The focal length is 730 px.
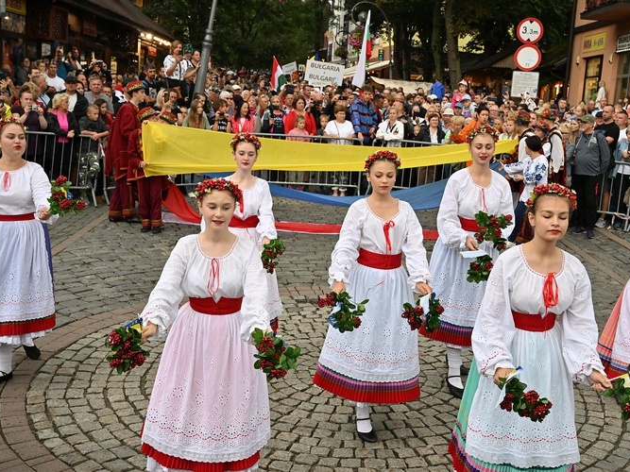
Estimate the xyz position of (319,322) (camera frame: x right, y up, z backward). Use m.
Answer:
(0.05, -0.97, -8.19)

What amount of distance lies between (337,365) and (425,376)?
1.50 metres

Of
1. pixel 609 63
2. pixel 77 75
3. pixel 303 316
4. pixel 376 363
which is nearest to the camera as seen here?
pixel 376 363

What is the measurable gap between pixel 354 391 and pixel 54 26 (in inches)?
839

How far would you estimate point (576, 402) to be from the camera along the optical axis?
20.9ft

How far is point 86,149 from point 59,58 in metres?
6.66

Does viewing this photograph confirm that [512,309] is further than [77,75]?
No

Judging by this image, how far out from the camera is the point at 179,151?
12.2m

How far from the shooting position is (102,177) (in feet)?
47.6

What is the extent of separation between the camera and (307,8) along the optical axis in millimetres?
70406

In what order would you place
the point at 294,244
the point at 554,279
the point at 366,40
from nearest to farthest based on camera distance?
the point at 554,279 < the point at 294,244 < the point at 366,40

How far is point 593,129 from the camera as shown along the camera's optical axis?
13.4 metres

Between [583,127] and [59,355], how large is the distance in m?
10.1

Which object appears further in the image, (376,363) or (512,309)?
(376,363)

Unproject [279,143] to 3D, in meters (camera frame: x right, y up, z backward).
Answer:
(-0.63, 1.62, -12.88)

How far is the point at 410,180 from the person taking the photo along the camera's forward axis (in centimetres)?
1456

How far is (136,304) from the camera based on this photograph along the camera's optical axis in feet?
28.1

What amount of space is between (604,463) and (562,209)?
2.14 m

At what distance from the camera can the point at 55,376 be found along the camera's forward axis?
21.4 feet

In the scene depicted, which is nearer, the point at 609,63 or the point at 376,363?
the point at 376,363

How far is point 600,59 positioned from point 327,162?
19696 millimetres

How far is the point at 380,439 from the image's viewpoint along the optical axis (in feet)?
18.5

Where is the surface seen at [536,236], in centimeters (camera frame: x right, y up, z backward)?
(135, 0, -444)
